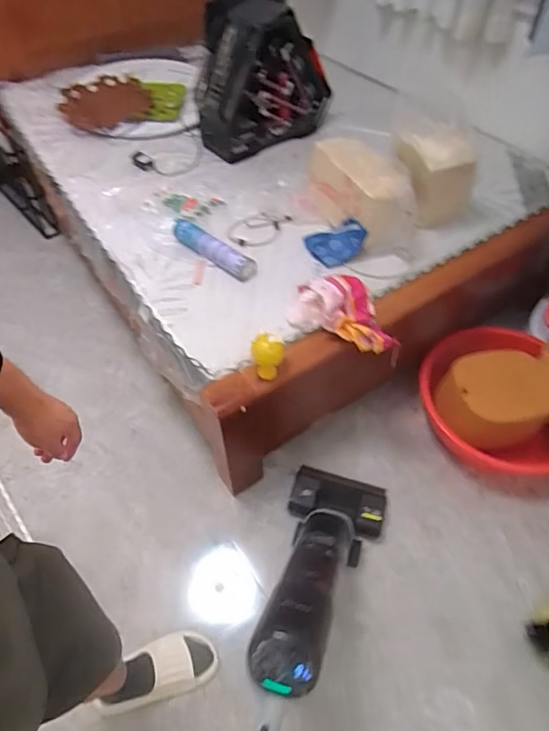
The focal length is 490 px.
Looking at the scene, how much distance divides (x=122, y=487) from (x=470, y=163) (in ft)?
4.642

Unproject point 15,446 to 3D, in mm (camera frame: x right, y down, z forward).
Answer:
(-906, 281, 1690)

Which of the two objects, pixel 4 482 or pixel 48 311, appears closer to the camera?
pixel 4 482

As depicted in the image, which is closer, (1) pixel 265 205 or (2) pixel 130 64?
(1) pixel 265 205

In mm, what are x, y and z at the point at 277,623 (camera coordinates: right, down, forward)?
(5, 451, 859)

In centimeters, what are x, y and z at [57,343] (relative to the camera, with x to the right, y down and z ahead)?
(-90.9, -9.2, 201.4)

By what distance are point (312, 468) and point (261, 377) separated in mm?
461

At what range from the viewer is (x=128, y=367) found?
73.35 inches

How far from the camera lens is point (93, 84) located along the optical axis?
2185 millimetres

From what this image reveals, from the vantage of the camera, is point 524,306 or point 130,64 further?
point 130,64

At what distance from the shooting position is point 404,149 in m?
1.323

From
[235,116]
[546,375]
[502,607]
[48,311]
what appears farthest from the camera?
[48,311]

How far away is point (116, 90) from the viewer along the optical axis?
2180mm

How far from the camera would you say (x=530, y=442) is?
5.096 feet

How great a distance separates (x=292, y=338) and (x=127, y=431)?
0.728 m

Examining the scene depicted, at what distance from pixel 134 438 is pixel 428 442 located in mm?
988

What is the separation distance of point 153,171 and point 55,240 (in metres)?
0.754

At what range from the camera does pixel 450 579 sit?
4.445 ft

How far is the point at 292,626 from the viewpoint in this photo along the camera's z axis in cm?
85.3

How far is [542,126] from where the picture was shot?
153.0cm

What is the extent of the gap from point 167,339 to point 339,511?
68.6cm

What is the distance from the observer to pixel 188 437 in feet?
5.504

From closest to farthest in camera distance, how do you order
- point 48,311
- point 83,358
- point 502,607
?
point 502,607, point 83,358, point 48,311
